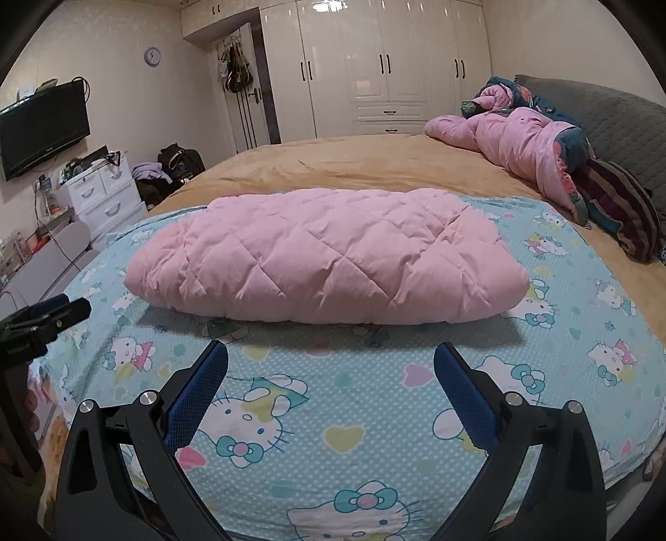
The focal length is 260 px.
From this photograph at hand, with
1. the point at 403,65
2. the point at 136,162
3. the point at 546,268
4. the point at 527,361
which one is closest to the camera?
the point at 527,361

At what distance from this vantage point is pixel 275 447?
19.2 centimetres

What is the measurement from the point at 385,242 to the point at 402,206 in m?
0.091

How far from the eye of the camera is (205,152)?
259.6cm

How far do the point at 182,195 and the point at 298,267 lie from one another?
36.89 inches

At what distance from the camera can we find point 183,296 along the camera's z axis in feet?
0.993

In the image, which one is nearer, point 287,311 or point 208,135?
point 287,311

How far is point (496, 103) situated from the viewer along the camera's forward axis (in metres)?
0.962

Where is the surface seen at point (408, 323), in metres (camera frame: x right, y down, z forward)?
(0.084, 0.054, 0.268)

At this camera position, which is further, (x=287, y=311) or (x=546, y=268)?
(x=546, y=268)

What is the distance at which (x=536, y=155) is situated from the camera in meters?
0.537

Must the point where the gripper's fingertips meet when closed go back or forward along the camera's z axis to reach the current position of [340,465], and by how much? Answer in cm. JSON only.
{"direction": "forward", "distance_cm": 4.5}

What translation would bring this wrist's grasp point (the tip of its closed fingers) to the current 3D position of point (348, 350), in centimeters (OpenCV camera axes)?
(1.8, 4.9, 15.1)

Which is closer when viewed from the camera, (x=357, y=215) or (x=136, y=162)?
(x=357, y=215)

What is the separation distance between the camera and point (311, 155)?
1.166 meters

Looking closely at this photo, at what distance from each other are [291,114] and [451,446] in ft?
9.331

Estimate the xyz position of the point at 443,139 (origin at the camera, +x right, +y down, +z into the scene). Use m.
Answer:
(0.673, -0.811, 1.278)

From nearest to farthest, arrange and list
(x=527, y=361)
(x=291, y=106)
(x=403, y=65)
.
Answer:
(x=527, y=361), (x=403, y=65), (x=291, y=106)

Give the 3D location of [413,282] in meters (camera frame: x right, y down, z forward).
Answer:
(0.083, 0.009, 0.249)

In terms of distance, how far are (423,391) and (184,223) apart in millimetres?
483

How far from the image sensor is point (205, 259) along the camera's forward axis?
302mm

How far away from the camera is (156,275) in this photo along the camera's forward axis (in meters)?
0.313

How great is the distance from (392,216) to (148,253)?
1.230ft

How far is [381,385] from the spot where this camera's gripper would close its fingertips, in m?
0.139

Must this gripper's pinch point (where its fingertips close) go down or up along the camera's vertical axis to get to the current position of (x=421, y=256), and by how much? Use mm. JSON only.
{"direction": "up", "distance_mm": 56}

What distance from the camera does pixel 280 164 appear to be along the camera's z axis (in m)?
1.085

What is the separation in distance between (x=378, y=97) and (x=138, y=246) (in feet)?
8.207
